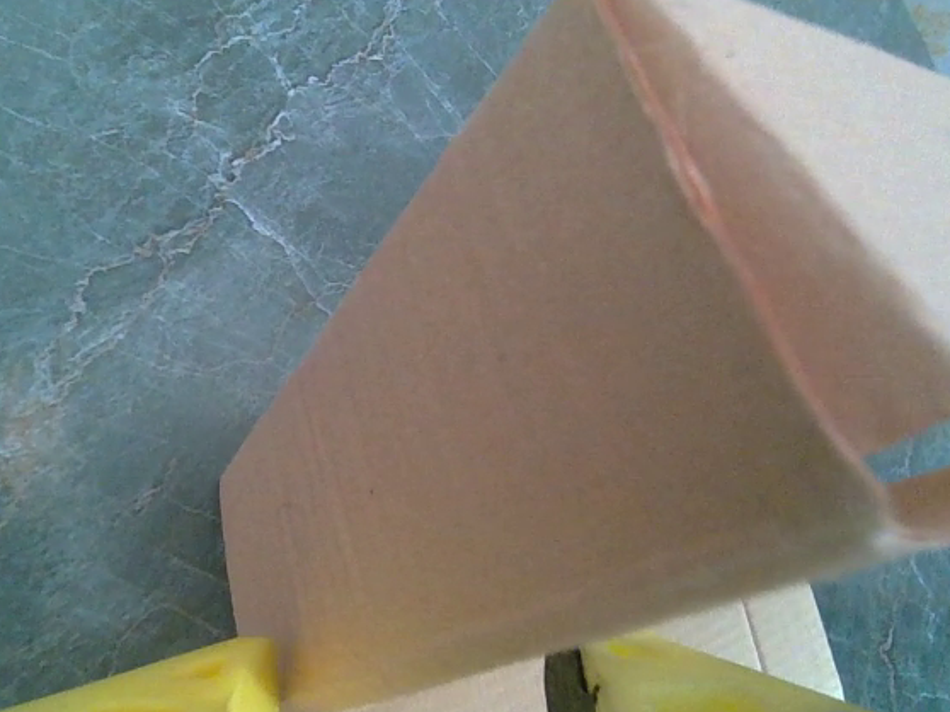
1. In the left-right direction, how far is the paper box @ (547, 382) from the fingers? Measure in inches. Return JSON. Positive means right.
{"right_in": 0.4}
